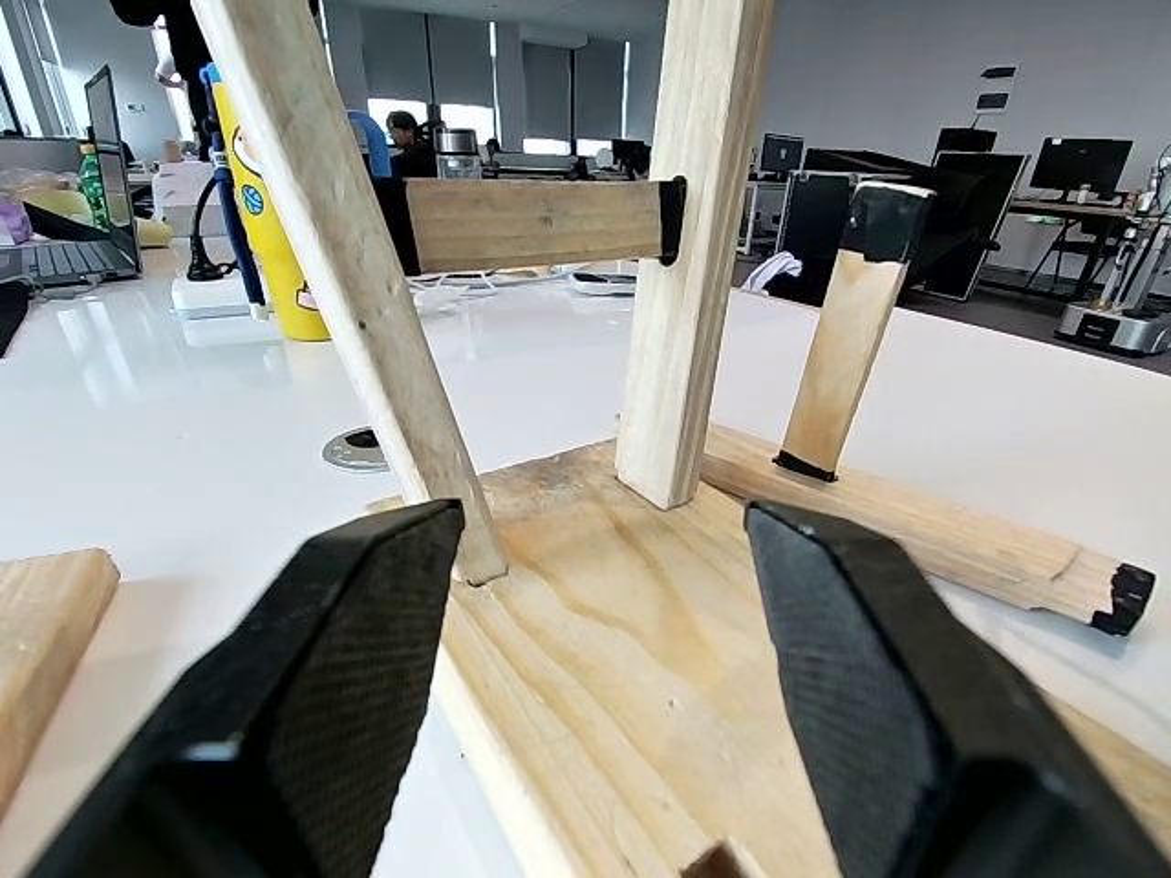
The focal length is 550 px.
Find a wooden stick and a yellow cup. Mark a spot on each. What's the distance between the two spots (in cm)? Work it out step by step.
Wooden stick: pixel (266, 44), depth ≈ 11.4 cm
Yellow cup: pixel (286, 284), depth ≈ 49.0 cm
Difference across the image ≈ 22.0 cm
Depth difference = 49.0 − 11.4 = 37.6 cm
Total distance = √(difference across the image² + depth difference²) = √(22.0² + 37.6²) = 43.6 cm
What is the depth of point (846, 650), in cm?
6.5
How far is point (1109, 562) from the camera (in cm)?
21.8
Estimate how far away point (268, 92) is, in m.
0.116
